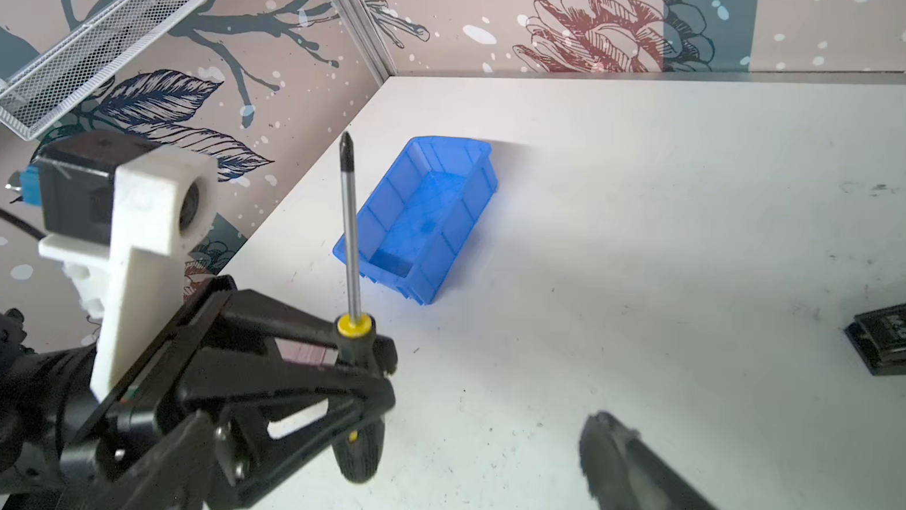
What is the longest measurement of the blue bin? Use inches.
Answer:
About 8 inches.
